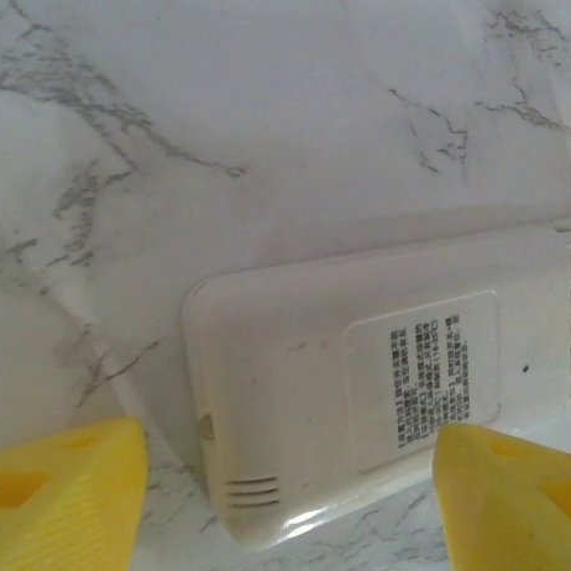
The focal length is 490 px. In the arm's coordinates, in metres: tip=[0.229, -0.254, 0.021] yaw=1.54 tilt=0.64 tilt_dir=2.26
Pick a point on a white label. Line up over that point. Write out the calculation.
White label: pixel (422, 365)
Where the gripper would land: (292, 445)
Offset right in the image ≈ 0.028 m
Offset up in the image ≈ 0.015 m
Image right, in the arm's axes = (cos(yaw), sin(yaw)) = (cos(1.54), sin(1.54)) = (0.031, 1.000)
Image up, in the arm's axes = (-sin(yaw), cos(yaw)) = (-1.000, 0.031)
Move = offset right × image right + offset up × image up = 0.028 × (0.031, 1.000) + 0.015 × (-1.000, 0.031) = (-0.014, 0.028) m
Goal = tip + move = (0.229, -0.254) + (-0.014, 0.028) = (0.215, -0.226) m
Distance to move = √((-0.014)² + 0.028²) = 0.031 m
Lined up before moving (within 0.02 m)? 0.031 ≥ 0.02, so no
